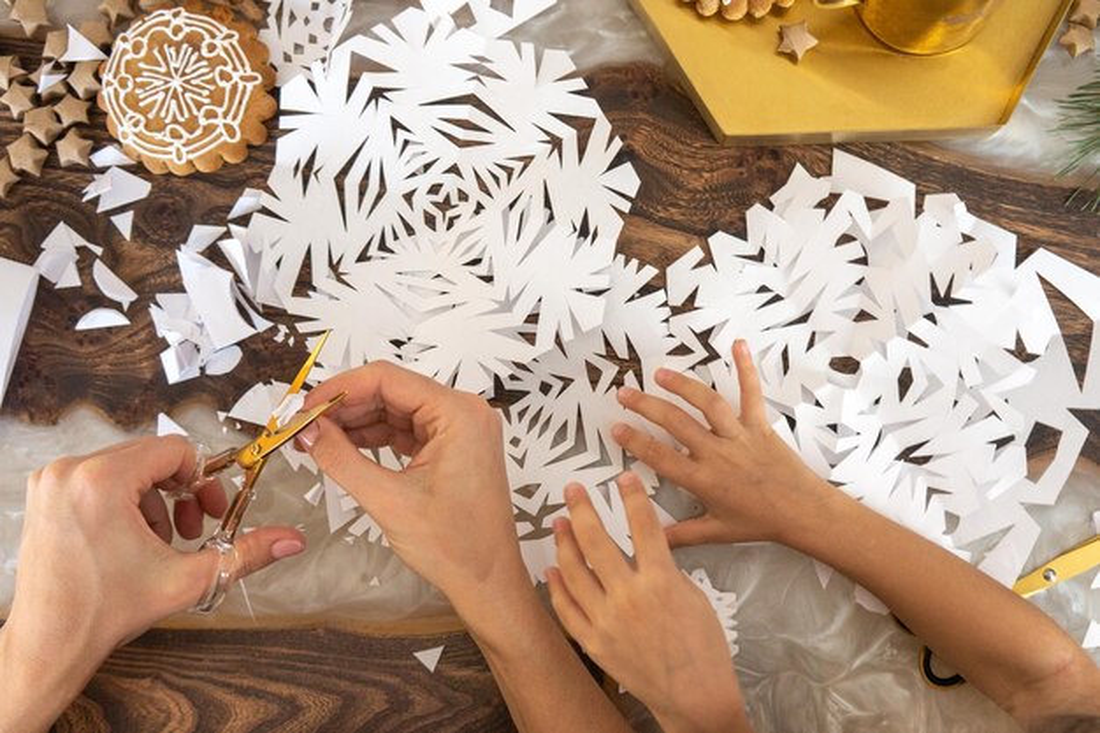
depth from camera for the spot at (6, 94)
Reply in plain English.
The depth at the spot at (6, 94) is 810 millimetres.
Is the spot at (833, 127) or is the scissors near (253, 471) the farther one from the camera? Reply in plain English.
When the spot at (833, 127) and the scissors near (253, 471) are compared by camera distance, the farther is the spot at (833, 127).
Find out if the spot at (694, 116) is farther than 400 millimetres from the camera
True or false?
True
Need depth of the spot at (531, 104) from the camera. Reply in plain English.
From where the picture was taken, the spot at (531, 104) is about 825 millimetres away.
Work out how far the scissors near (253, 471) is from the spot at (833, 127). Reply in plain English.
The actual distance between the scissors near (253, 471) and the spot at (833, 127) is close to 427 millimetres.
